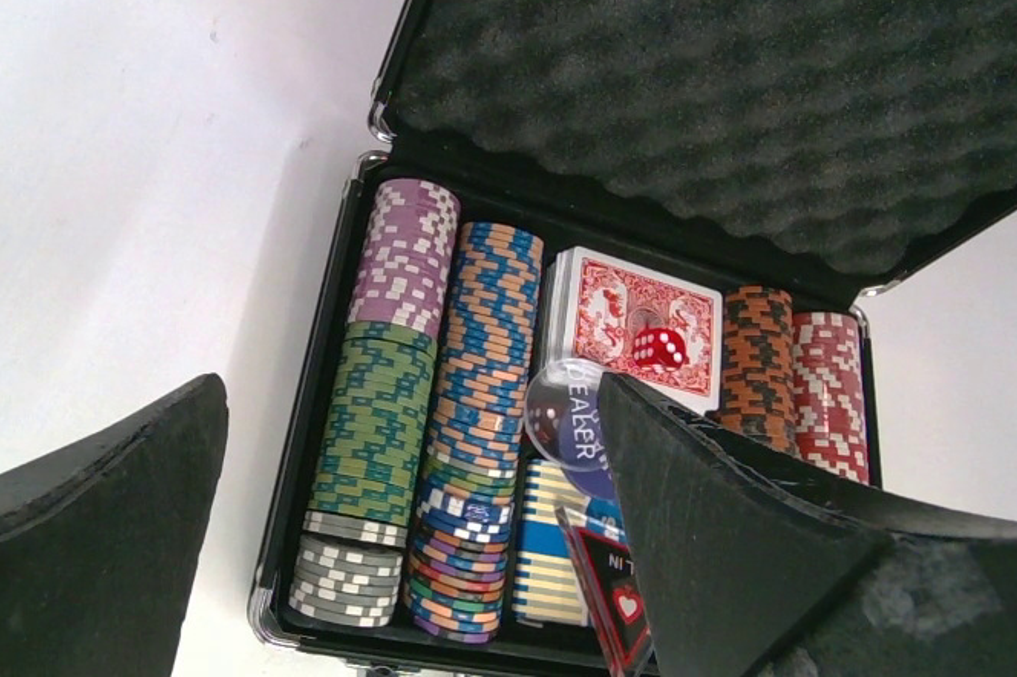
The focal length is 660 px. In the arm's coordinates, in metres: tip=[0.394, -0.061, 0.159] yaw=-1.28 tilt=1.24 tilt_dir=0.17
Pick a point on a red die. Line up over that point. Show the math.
Red die: at (657, 343)
Going straight down, the gripper lands at: (320, 452)
Error right in the image: about 0.151 m
Error up in the image: about 0.053 m
Image right, in the arm's axes = (cos(yaw), sin(yaw)) = (cos(-1.28), sin(-1.28)) = (0.287, -0.958)
Image up, in the arm's axes = (-sin(yaw), cos(yaw)) = (0.958, 0.287)
Move = error right * image right + error up * image up = 0.151 * (0.287, -0.958) + 0.053 * (0.958, 0.287) = (0.094, -0.129) m
New position = tip + move = (0.394, -0.061) + (0.094, -0.129) = (0.488, -0.190) m
Length of the move = sqrt(0.094^2 + (-0.129)^2) = 0.160 m
Lined up to begin with (within 0.02 m)? 0.160 >= 0.02, so no
